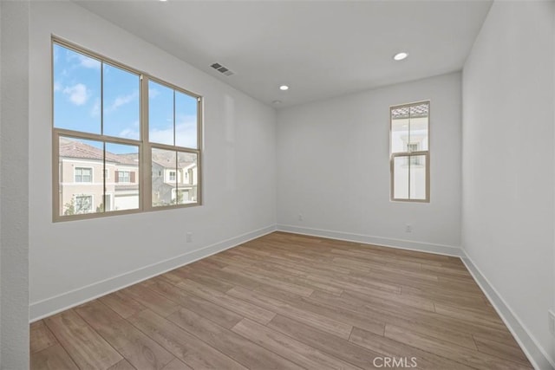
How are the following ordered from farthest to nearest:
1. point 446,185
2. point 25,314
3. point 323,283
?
point 446,185 → point 323,283 → point 25,314

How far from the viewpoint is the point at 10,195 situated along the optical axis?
66 cm

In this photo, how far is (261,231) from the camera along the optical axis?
443 cm

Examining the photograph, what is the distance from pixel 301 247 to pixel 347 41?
9.95 ft

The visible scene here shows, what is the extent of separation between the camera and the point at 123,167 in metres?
2.38

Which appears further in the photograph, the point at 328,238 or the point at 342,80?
the point at 328,238

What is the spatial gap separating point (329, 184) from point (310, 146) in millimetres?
886

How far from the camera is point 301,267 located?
2820 millimetres

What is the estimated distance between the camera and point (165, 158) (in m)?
2.81

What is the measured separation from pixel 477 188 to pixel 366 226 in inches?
69.6

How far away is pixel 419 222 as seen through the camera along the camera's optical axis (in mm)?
3455

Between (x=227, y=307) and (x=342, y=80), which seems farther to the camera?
(x=342, y=80)

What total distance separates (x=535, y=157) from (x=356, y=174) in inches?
104

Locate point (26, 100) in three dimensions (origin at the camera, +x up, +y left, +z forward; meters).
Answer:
(0.28, 0.84, 0.71)

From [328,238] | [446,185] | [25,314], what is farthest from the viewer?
[328,238]

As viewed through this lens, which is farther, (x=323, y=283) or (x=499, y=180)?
(x=323, y=283)

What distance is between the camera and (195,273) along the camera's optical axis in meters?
2.65

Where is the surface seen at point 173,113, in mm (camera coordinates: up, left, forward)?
(989, 1424, 2922)

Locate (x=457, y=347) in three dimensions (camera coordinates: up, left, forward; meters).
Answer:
(-1.11, -1.23, 1.45)

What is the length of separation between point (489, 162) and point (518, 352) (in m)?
1.55

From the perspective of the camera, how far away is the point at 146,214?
99.9 inches

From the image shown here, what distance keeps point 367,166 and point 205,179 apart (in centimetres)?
282

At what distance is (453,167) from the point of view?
10.6 ft
